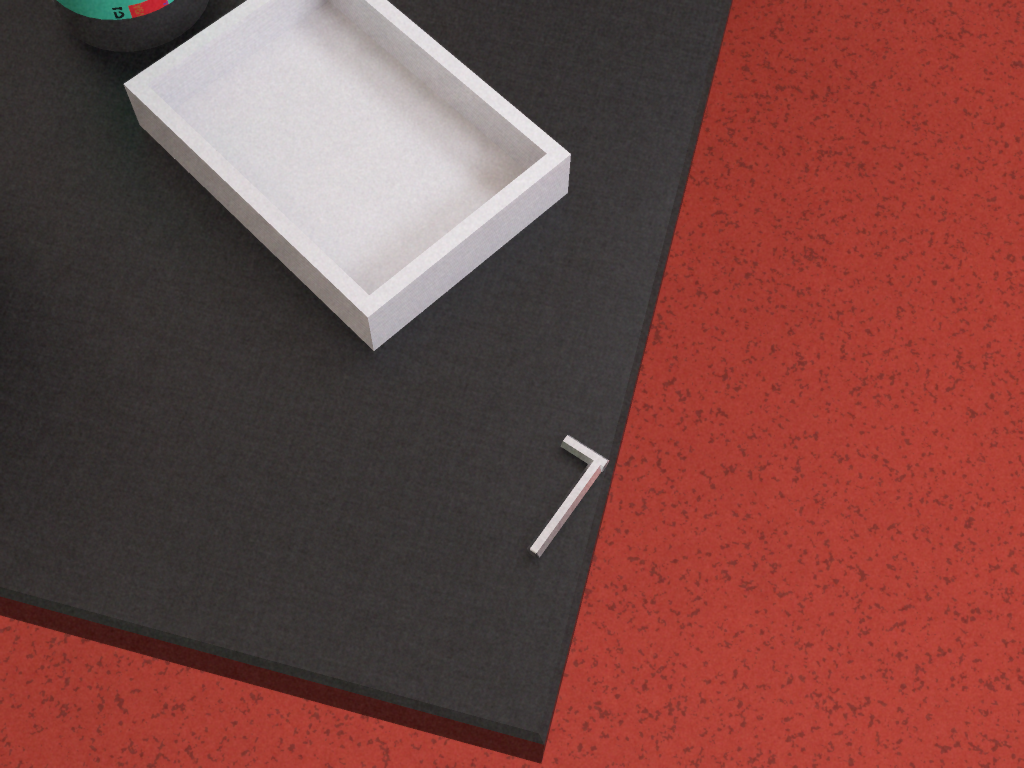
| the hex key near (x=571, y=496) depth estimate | 354 millimetres |
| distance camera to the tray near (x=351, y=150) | 404 millimetres |
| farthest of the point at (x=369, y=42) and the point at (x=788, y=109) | The point at (x=788, y=109) |
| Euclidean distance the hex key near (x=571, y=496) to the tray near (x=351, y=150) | 130 millimetres |
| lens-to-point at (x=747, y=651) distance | 1044 millimetres |
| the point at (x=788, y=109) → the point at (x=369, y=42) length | 925 millimetres |
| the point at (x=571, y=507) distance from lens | 353 millimetres |
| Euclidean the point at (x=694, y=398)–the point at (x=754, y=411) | 52 millimetres |
